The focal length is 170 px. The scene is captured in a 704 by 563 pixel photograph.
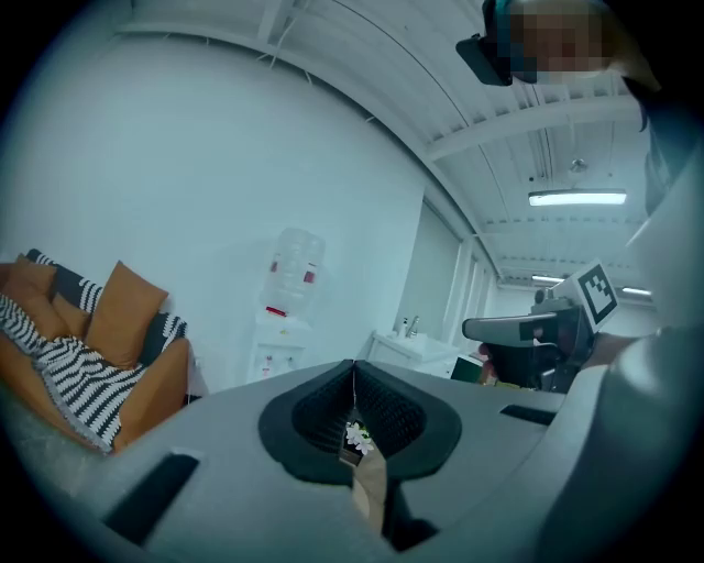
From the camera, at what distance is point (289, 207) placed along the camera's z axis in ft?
3.321

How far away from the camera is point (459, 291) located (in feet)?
8.929

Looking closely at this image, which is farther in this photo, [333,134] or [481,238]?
[481,238]

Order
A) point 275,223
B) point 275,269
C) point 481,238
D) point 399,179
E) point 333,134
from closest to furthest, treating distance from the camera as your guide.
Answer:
point 275,269
point 275,223
point 333,134
point 399,179
point 481,238

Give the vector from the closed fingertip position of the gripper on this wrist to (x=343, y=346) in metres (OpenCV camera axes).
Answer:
(-0.083, 0.520, 1.226)

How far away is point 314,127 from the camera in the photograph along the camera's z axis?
1008mm

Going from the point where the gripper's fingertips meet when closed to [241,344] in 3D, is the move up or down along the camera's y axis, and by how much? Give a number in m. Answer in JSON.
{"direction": "down", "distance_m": 0.369}

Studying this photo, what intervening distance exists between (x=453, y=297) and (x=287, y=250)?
9.709 feet

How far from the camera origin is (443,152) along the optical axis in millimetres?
1390

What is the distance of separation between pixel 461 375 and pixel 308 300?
208.5 centimetres

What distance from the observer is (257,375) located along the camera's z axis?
0.714 m

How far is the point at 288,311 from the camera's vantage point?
83.3 centimetres

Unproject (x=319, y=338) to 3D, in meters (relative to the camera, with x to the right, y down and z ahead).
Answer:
(-0.252, 0.451, 1.209)

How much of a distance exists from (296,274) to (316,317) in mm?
471

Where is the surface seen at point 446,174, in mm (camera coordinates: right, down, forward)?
(1278, -1439, 1869)

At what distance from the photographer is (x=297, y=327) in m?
0.812

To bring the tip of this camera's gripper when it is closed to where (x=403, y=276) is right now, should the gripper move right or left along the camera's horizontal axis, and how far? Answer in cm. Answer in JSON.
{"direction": "right", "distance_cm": 51.9}

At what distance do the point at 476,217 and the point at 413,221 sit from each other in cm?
183.6

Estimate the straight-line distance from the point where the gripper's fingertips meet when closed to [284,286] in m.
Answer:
0.775

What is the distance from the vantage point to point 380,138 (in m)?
1.363

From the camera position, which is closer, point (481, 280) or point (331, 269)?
point (331, 269)

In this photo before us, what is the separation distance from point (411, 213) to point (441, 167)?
0.927m

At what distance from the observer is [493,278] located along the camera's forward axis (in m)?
4.043

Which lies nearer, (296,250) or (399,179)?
(296,250)

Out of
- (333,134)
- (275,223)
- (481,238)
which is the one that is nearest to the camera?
(275,223)

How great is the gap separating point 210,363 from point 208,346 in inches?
4.65

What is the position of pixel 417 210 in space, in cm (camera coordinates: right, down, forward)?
(74.3, -78.8, 175.0)
